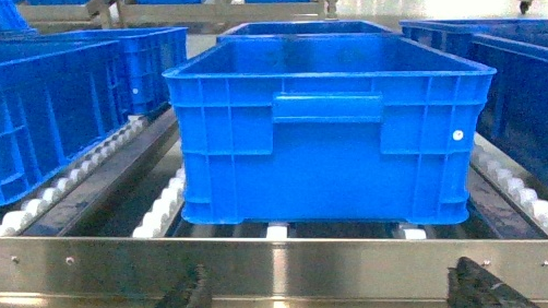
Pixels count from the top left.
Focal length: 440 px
Q1. Do you know how far the fingertips are from the crate at (312, 128)? [cm] No need to be exact. Spell it out.
A1. thirty-four centimetres

